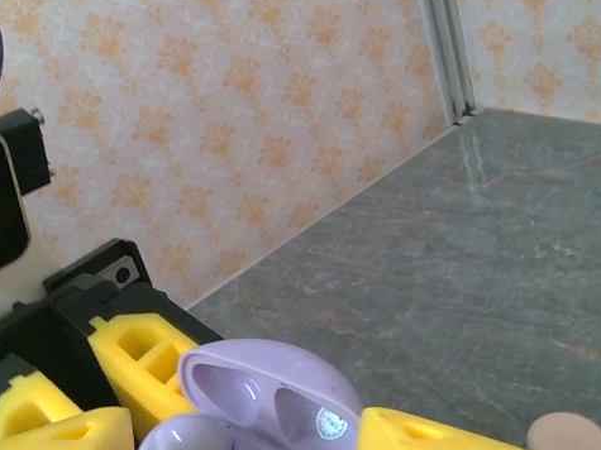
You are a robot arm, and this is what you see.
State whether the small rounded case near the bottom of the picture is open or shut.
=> The case is open.
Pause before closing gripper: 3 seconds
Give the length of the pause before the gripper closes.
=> 3 seconds
Along the gripper's forward direction, how far do the fingertips have left to the beige disc at pixel x=570, y=440? Measure in mm. Digits only.
=> 172
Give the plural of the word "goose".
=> Geese
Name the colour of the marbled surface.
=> Dark grey
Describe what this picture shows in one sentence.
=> Yellow gripper parts surround an open light purple case near a dark grey marbled surface, with a wall covered in an orange floral pattern behind.
